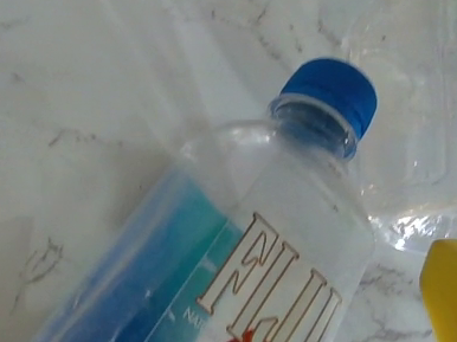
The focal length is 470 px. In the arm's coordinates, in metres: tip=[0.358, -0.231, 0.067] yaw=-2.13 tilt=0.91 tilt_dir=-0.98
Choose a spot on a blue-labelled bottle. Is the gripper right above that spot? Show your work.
Blue-labelled bottle: at (216, 302)
Going straight down, the gripper lands at: (174, 261)
Error right in the picture: about 0.008 m
Error up in the picture: about -0.008 m
Picture right, in the arm's axes = (cos(yaw), sin(yaw)) = (cos(-2.13), sin(-2.13)) = (-0.531, -0.848)
Picture up, in the arm's axes = (-sin(yaw), cos(yaw)) = (0.848, -0.531)
Move = error right * picture right + error up * picture up = 0.008 * (-0.531, -0.848) + (-0.008) * (0.848, -0.531) = (-0.011, -0.003) m
New position = tip + move = (0.358, -0.231) + (-0.011, -0.003) = (0.347, -0.234) m
Length of the move = sqrt((-0.011)^2 + (-0.003)^2) = 0.011 m
Lined up (within 0.02 m)? 0.011 < 0.02, so yes
